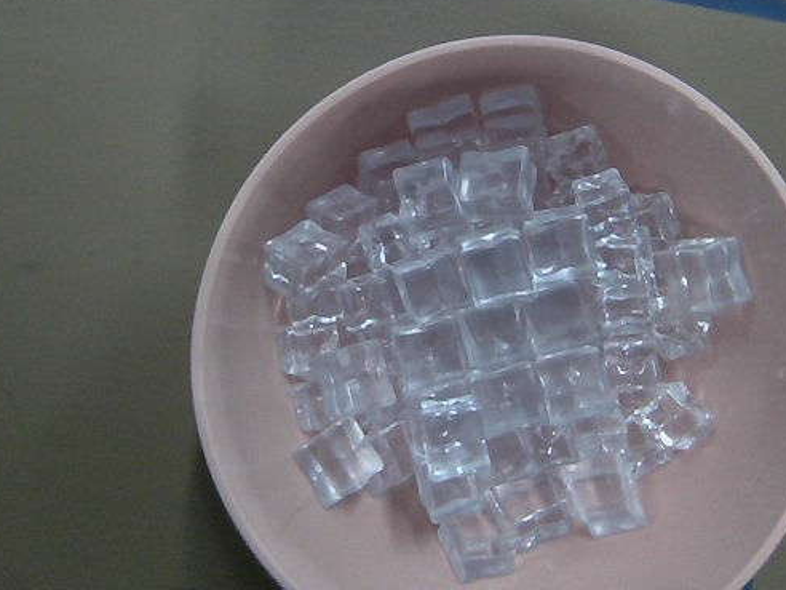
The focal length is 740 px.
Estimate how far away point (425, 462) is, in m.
0.270
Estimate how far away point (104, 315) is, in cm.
32.7
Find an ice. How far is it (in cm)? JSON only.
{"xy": [337, 461], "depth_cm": 27.8}
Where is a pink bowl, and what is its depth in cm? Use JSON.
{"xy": [721, 506], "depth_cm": 25.4}
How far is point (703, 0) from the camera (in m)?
0.332
